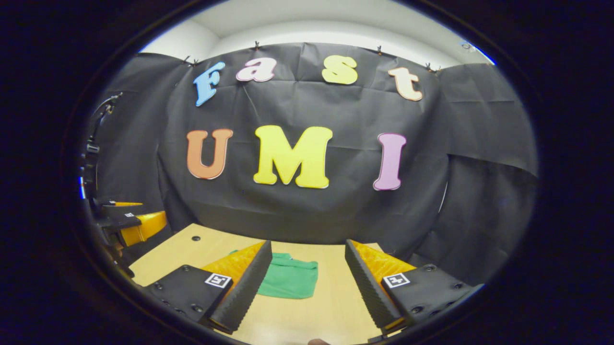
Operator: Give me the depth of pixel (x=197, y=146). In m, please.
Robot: around 0.688 metres
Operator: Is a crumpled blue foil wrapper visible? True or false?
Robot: false
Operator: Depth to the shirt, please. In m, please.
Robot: around 0.435 metres
